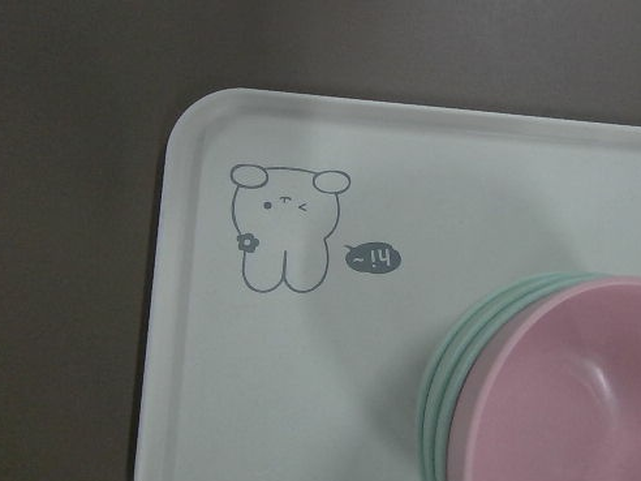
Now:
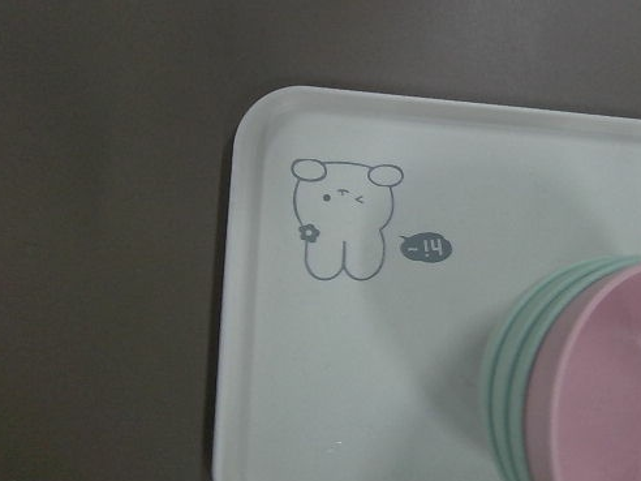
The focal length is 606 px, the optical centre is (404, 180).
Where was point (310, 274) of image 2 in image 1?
[248, 286]
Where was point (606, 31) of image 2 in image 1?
[572, 31]
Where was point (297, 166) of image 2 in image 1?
[237, 172]
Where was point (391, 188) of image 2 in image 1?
[337, 195]
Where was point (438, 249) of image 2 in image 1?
[386, 260]
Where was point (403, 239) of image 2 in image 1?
[348, 249]
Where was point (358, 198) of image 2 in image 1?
[302, 206]
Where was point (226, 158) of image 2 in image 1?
[160, 163]
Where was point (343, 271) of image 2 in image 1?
[283, 283]
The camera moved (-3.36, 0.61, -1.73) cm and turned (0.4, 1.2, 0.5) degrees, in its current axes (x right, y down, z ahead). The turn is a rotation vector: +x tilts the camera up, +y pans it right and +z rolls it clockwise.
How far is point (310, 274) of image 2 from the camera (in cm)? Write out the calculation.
Match in image 1: (248, 286)
Lens distortion: small
Without the rotation = (248, 286) rotated by (-0.4, -1.2, -0.5) degrees = (235, 292)
Parallax in x = 235 - 310 = -75 px
Pixels from centre = 235 - 404 = -169 px
Depth = (focal length * move right - pixels from centre * move ahead) / parallax = (606 * (-3.36) - (-169) * (-1.73)) / (-75) = (-2036.16 - 292.37) / (-75) = -2328.53 / (-75) = 31.0 cm
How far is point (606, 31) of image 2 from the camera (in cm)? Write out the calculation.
Match in image 1: (572, 31)
Lens distortion: small
Without the rotation = (572, 31) rotated by (-0.4, -1.2, -0.5) degrees = (557, 35)
Parallax in x = 557 - 606 = -49 px
Pixels from centre = 557 - 404 = 153 px
Depth = (focal length * move right - pixels from centre * move ahead) / parallax = (606 * (-3.36) - 153 * (-1.73)) / (-49) = (-2036.16 - (-264.69)) / (-49) = -1771.47 / (-49) = 36.2 cm
